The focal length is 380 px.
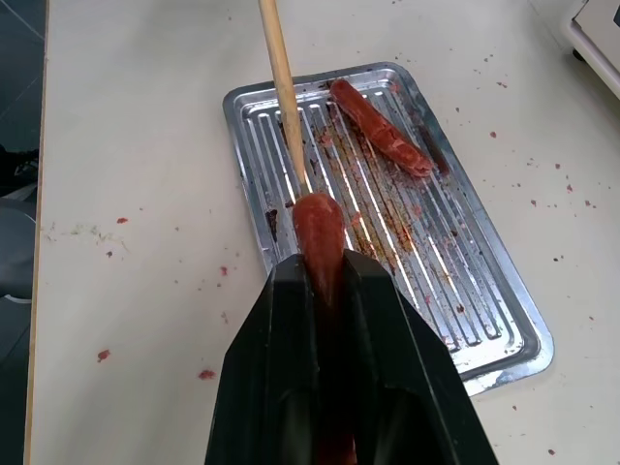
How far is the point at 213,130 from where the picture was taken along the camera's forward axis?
0.831ft

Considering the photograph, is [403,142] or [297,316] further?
[403,142]

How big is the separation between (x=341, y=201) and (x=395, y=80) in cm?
10.5

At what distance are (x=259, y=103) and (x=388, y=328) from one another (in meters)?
0.22

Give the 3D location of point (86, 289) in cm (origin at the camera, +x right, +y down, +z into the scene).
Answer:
(-11.9, 3.2, 20.8)

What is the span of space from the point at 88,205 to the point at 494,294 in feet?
0.79

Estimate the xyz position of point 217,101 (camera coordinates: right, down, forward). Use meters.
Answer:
(-0.060, -0.089, 0.263)

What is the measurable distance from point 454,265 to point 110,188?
0.21 m

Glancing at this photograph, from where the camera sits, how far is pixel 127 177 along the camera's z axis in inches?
9.33

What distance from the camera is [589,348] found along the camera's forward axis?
20.8 centimetres

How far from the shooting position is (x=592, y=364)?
205 mm

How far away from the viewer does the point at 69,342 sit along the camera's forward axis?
0.20 m

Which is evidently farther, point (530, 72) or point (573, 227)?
point (530, 72)

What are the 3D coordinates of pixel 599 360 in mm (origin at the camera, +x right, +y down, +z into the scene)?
(159, 70, 206)

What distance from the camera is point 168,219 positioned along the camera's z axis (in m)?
0.23

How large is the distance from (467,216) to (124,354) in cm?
20.7

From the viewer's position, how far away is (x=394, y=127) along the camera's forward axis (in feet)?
0.80

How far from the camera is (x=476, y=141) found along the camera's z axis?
0.26 metres

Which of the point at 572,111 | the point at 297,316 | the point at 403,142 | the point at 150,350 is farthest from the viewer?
the point at 572,111

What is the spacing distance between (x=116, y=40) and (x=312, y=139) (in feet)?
0.55

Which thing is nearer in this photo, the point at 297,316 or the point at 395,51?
the point at 297,316

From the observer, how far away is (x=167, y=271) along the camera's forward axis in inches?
8.45

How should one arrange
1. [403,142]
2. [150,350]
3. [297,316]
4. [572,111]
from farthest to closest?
[572,111]
[403,142]
[150,350]
[297,316]
